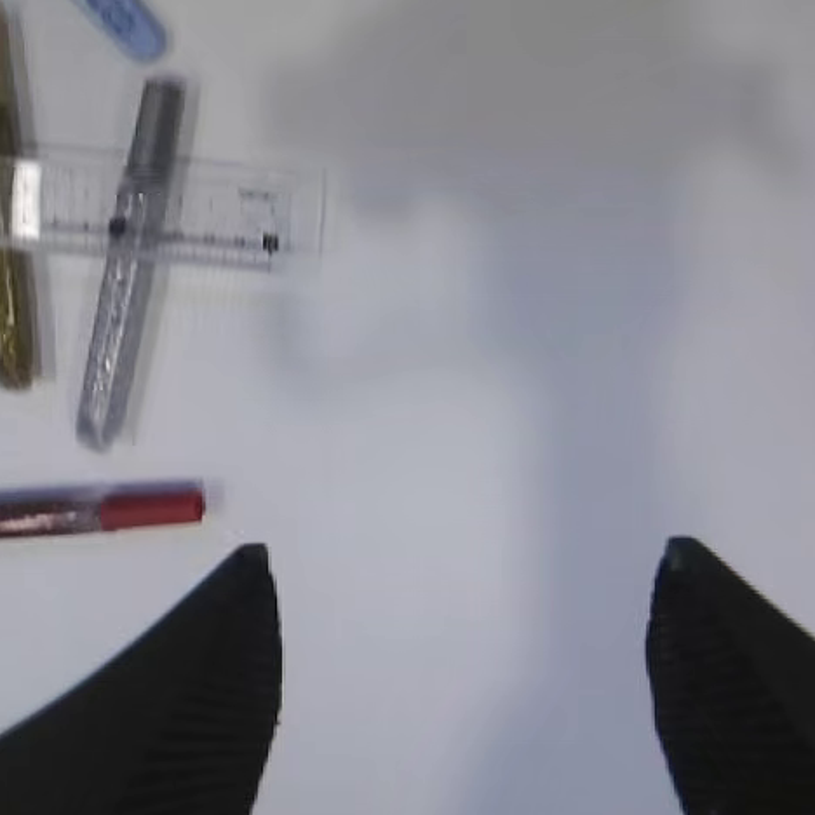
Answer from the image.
From the end effector fingertips to the ruler near 222,220 it is 21.1 cm.
